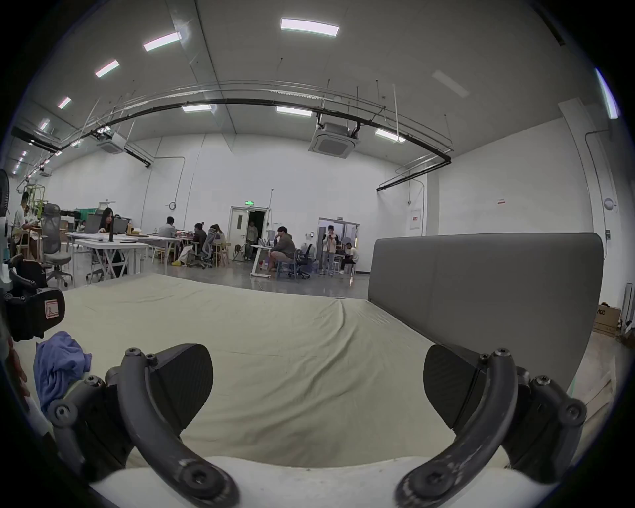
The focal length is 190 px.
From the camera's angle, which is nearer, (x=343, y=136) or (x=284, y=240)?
(x=343, y=136)

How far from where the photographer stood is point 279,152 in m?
6.852

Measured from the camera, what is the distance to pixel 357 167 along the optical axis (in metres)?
7.450

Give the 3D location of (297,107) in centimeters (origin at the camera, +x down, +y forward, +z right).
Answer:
(-304.4, 312.4, -41.1)

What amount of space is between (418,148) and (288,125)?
16.604 ft

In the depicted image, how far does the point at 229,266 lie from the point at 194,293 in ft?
15.622

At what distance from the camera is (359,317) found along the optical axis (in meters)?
1.030

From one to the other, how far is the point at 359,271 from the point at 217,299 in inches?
282.22

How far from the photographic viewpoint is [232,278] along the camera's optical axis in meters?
3.780

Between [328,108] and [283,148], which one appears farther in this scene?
[283,148]

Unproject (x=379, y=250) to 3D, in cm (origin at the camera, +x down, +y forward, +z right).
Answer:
(-2.8, 137.7, 47.5)

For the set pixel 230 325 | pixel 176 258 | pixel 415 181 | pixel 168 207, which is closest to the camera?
pixel 230 325

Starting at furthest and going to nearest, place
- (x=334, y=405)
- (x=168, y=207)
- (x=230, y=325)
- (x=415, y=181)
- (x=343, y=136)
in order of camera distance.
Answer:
1. (x=415, y=181)
2. (x=168, y=207)
3. (x=343, y=136)
4. (x=230, y=325)
5. (x=334, y=405)

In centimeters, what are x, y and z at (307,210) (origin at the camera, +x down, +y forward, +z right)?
(-170.7, 720.4, -39.8)

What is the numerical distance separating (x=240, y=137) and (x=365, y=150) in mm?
5345

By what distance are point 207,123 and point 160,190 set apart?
3.397m

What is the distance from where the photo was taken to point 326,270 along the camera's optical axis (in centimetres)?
721.9

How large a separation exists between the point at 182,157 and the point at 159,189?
169.6 cm

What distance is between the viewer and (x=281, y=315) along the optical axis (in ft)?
3.130

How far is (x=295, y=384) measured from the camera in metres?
0.432

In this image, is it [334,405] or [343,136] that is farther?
[343,136]

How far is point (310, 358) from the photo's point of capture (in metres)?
0.575

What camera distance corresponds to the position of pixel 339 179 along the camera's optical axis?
7.358 metres
